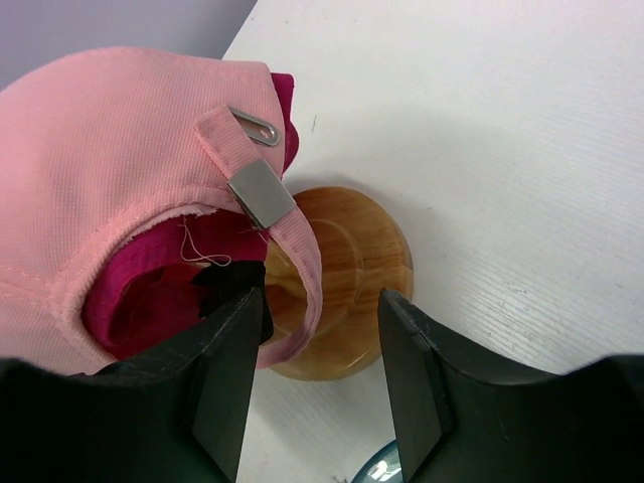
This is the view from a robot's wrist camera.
How far ahead of the fingertips, along the gripper's axis, is the pink hat?
=> 13 millimeters
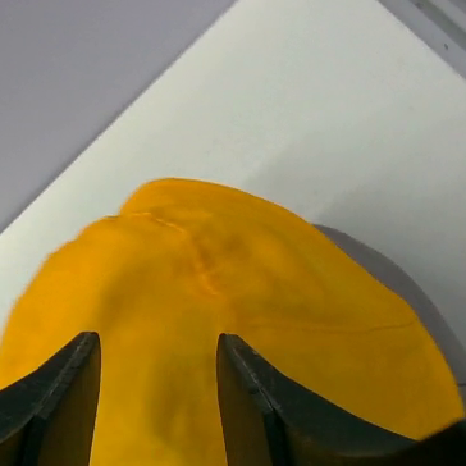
How far ahead of the fingertips, along the gripper's axis, is the yellow hat?
[A] 71 millimeters [B] 42 millimeters [C] 122 millimeters
=> [B] 42 millimeters
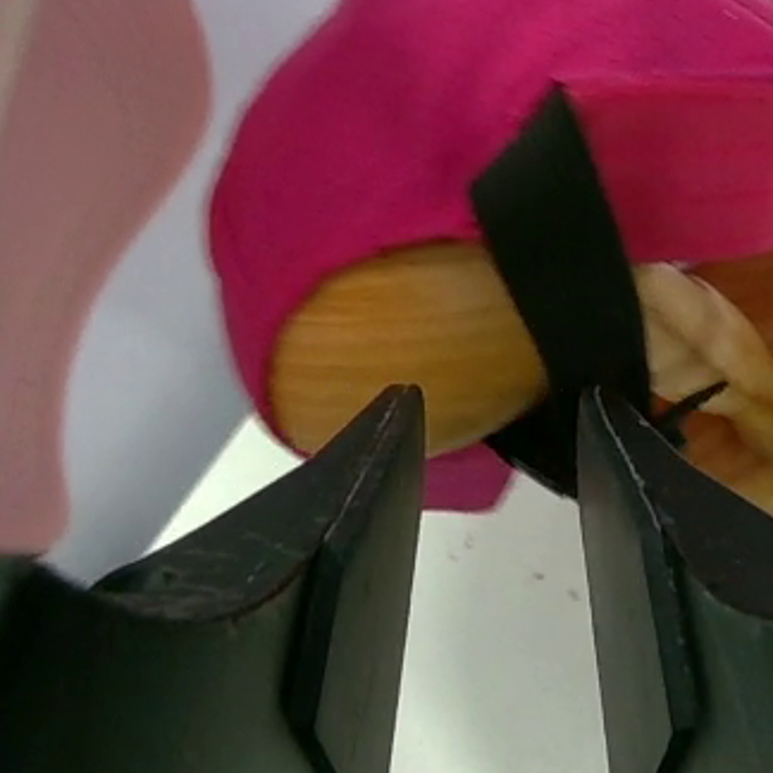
How far ahead of the fingertips, along the gripper's axis, is the pink hat near [709, 91]?
[A] 75 millimeters [B] 40 millimeters
=> [B] 40 millimeters
